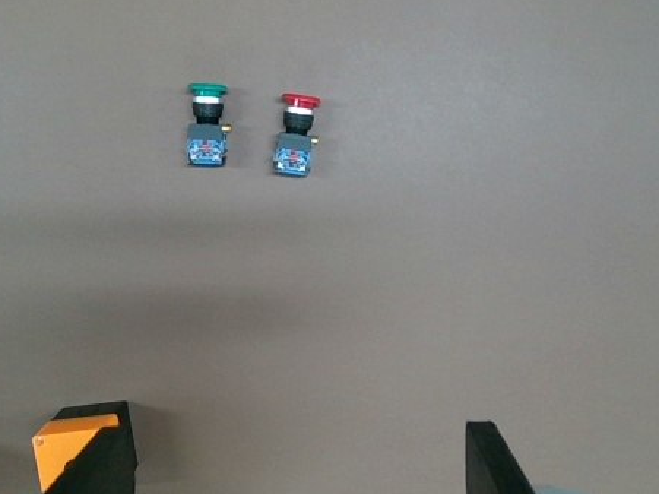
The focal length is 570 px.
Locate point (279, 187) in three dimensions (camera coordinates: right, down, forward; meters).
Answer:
(-0.051, -0.061, 0.578)

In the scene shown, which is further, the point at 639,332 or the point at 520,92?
the point at 639,332

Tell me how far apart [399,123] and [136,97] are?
10.42 inches

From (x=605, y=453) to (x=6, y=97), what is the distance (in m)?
0.74

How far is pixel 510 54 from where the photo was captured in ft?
1.83

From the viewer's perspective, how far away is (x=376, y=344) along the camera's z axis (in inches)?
23.88

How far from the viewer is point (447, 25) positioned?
553 mm

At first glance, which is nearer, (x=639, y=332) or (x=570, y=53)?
(x=570, y=53)

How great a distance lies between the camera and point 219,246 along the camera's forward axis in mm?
586

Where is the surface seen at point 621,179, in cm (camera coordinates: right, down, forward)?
(30.5, -7.1, 58.2)

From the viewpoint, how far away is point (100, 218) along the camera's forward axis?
57.9 cm

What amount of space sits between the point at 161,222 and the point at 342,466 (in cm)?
32.9

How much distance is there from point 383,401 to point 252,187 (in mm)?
269

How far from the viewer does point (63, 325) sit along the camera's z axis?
59.6 cm

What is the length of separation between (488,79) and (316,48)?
176 mm

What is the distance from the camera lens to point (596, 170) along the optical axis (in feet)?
1.90

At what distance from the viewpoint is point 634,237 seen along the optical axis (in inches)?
23.33

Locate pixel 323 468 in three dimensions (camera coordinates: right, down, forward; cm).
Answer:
(-0.6, 24.4, 63.0)

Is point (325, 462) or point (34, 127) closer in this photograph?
point (34, 127)

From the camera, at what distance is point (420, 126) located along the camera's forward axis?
570mm

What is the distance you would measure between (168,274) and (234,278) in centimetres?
6.8
